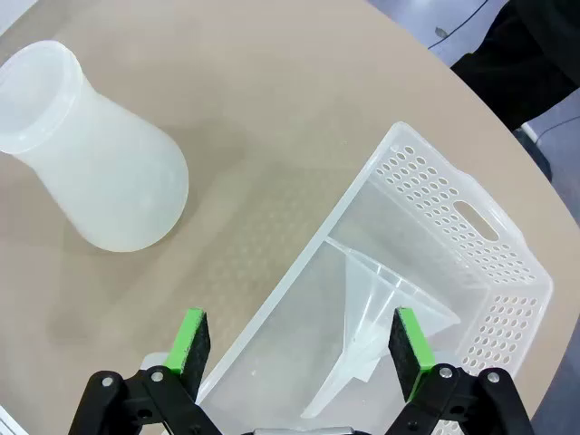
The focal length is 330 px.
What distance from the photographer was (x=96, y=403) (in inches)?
2.82

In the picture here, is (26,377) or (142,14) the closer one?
(26,377)

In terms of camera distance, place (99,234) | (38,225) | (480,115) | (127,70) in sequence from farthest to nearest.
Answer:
(480,115) → (127,70) → (38,225) → (99,234)

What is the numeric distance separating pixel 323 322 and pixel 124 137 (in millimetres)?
204

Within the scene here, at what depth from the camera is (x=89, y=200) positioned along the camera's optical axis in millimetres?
148

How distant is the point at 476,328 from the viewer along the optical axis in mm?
286

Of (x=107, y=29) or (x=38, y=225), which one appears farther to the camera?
(x=107, y=29)

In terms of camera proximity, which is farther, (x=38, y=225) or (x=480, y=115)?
(x=480, y=115)

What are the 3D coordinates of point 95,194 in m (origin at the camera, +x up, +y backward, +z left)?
(0.014, -0.147, 0.100)

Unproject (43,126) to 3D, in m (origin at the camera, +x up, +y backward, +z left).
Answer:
(0.034, -0.089, 0.088)

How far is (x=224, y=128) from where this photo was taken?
268mm

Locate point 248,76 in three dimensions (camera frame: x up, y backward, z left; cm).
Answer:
(13.3, -27.8, 4.0)

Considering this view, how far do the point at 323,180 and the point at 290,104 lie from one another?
0.247 ft

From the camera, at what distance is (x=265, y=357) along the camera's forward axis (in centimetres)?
25.3

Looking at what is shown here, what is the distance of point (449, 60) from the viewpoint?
4.491 feet

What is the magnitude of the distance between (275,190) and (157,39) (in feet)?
0.629

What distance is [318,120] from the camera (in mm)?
285

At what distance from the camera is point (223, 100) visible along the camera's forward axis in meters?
0.271

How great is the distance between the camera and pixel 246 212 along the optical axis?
0.264m

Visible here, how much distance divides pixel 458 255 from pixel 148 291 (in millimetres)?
285

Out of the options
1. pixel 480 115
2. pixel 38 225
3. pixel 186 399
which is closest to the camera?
pixel 186 399

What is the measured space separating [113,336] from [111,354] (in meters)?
0.017

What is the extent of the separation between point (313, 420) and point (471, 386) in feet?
0.688
